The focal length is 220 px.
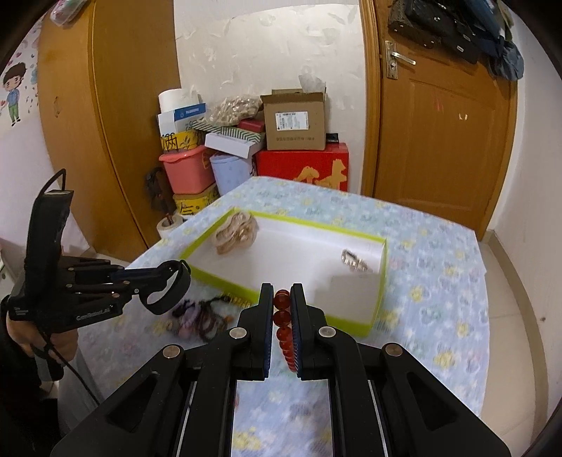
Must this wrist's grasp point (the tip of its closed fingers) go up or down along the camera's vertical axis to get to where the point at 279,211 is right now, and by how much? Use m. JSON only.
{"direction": "up", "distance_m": 0.086}

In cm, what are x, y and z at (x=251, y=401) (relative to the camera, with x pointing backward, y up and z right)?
(-16.8, -16.6, -2.9)

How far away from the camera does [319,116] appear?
74.2 centimetres

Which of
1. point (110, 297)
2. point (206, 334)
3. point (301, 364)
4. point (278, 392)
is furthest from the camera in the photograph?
point (206, 334)

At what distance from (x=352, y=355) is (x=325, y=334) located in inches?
0.56

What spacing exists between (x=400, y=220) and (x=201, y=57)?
1150 millimetres

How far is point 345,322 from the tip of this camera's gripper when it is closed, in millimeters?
114

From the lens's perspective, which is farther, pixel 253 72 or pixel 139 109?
pixel 253 72

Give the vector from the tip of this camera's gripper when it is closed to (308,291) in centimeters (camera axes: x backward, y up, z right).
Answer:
(-14.4, -3.6, 3.6)

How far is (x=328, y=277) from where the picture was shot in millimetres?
289

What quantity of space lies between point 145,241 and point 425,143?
1.373m

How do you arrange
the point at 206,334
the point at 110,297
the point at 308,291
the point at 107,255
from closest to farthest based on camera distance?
the point at 110,297 → the point at 206,334 → the point at 308,291 → the point at 107,255

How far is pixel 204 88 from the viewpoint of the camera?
0.876 m

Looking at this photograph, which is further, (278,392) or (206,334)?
(206,334)

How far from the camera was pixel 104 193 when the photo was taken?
2.302 ft

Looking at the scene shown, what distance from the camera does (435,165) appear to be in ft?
2.670

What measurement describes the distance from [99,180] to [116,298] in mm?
864

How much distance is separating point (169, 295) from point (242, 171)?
764mm

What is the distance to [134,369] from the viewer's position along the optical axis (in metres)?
0.184

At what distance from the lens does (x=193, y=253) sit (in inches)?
12.76

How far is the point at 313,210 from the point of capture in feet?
1.408

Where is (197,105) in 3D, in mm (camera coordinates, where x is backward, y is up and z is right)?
(-860, 636, -402)

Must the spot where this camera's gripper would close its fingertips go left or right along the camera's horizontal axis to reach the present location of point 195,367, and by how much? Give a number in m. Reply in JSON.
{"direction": "left", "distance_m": 0.029}

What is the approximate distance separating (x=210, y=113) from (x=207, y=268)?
70.4 cm

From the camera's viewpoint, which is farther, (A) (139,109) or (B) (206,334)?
(A) (139,109)

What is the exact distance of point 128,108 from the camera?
619 millimetres

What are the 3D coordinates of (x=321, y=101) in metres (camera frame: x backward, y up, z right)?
(-0.698, 0.509, 0.157)
